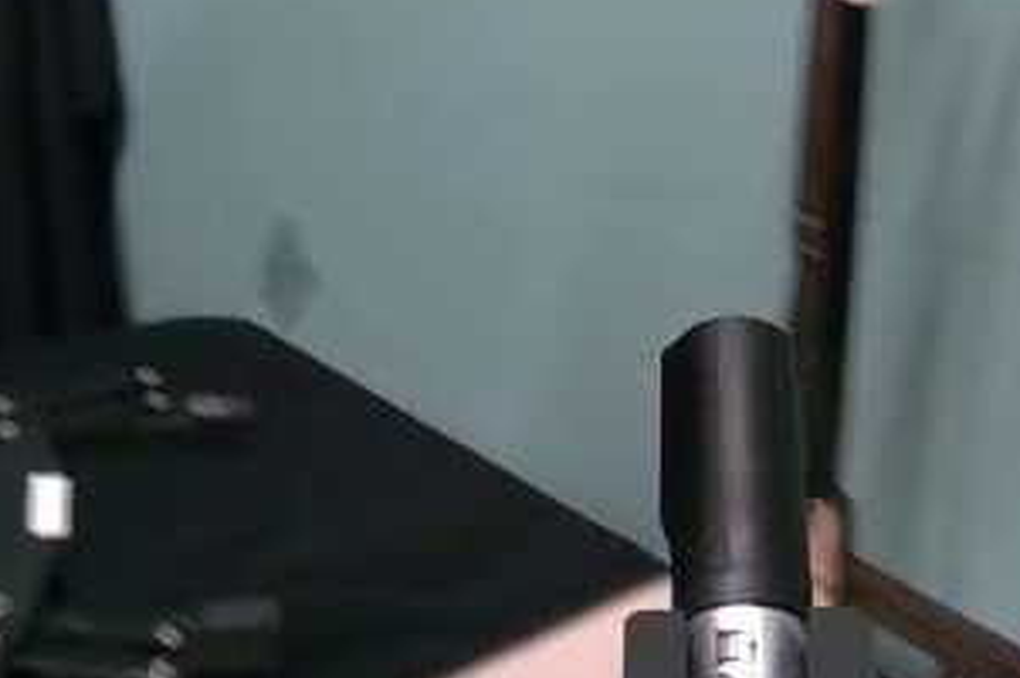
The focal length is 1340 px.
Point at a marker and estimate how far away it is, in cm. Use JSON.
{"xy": [733, 584], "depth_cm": 15.9}
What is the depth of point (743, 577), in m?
0.159
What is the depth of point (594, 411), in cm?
62.6
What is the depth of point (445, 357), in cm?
71.2
